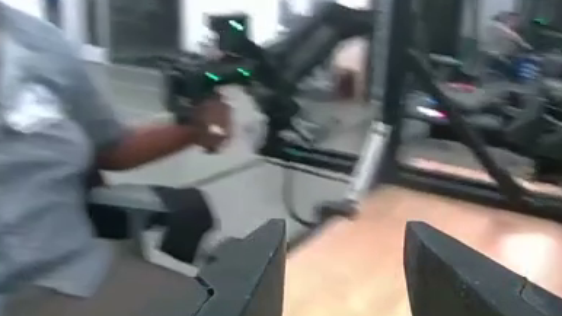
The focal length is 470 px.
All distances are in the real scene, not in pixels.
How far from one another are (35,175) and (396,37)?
62.8 centimetres

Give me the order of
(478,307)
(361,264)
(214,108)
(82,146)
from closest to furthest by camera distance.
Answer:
(478,307) < (361,264) < (214,108) < (82,146)

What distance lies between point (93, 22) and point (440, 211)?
16.094 ft

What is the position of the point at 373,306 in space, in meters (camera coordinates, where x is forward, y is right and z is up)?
(0.483, 0.097, -0.154)

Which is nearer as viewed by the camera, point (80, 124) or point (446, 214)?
point (446, 214)

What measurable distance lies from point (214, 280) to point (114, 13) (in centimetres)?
530.5

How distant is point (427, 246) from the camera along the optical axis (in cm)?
8.8

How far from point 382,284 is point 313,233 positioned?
0.143 m

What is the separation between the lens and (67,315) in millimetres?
721

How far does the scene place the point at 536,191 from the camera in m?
0.760

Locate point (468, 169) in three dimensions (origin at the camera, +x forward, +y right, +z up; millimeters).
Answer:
(862, 352, -22)

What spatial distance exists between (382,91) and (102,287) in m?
0.573

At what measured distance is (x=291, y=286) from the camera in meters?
0.517

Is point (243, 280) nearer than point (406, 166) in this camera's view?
Yes

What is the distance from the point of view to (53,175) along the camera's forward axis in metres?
0.809

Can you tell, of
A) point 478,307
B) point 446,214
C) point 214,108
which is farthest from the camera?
point 214,108

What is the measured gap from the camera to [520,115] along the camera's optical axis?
56.8cm

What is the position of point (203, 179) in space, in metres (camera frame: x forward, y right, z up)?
(3.189, -0.515, -0.146)

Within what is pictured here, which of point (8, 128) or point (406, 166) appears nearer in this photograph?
point (8, 128)

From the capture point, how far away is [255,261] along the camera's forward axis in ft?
0.264

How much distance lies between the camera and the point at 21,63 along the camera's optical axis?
2.520 feet

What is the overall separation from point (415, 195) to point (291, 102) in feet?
0.984

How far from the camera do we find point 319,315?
469 millimetres
